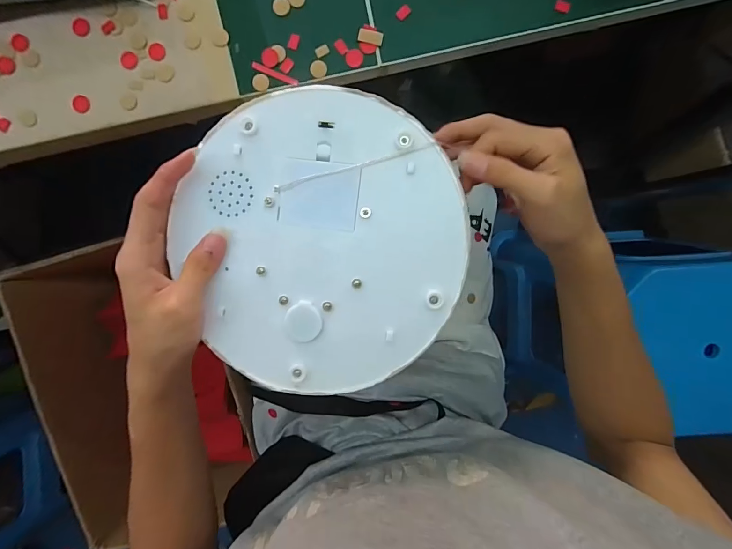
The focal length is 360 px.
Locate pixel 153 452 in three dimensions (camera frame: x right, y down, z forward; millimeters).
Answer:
(-172, 144, 292)

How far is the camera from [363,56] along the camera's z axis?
29.8 centimetres

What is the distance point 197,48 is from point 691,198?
3.198 ft

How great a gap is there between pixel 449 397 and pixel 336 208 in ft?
0.97

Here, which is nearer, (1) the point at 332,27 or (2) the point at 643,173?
(1) the point at 332,27

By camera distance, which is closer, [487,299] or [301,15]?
[301,15]

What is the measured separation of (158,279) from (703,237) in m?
1.04

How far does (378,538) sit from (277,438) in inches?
11.26

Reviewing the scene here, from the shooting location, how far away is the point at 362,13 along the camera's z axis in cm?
29.5

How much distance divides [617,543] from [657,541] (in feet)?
0.07

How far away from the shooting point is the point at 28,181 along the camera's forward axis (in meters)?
0.91

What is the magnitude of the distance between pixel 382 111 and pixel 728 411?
925 millimetres

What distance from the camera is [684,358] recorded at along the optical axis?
2.547 feet

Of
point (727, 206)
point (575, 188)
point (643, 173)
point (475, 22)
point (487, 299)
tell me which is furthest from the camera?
point (643, 173)

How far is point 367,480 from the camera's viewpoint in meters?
0.30

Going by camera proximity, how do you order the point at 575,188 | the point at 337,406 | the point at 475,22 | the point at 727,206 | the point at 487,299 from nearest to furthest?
the point at 575,188 → the point at 475,22 → the point at 337,406 → the point at 487,299 → the point at 727,206

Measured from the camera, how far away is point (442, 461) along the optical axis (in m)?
0.31

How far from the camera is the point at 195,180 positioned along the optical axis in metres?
0.26

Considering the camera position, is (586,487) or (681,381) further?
(681,381)

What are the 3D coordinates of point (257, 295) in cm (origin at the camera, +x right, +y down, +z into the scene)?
(-7.8, 1.5, 26.2)

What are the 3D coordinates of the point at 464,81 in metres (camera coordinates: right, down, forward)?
(0.223, -0.434, 0.816)

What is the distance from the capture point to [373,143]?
0.25 meters

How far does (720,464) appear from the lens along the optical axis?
802mm
